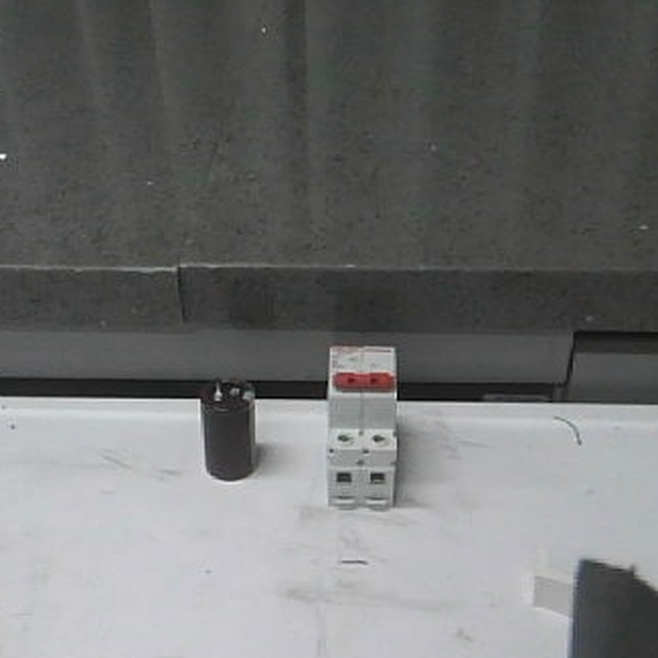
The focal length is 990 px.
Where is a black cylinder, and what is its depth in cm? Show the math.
Position in the image: (225, 397)
Endpoints: (227, 381), (227, 480)
Apparent span = 480 - 381 = 99 px
Real span ≈ 5.6 cm
Depth = focal length · real span / apparent span = 990 · 5.6 / 99 = 56.0 cm
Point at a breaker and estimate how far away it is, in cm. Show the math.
Position in the image: (361, 377)
Endpoints: (363, 347), (363, 505)
Apparent span = 505 - 347 = 158 px
Real span ≈ 8.3 cm
Depth = focal length · real span / apparent span = 990 · 8.3 / 158 = 52.0 cm
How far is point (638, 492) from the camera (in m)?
0.53
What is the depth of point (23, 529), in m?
0.53
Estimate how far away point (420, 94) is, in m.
0.74
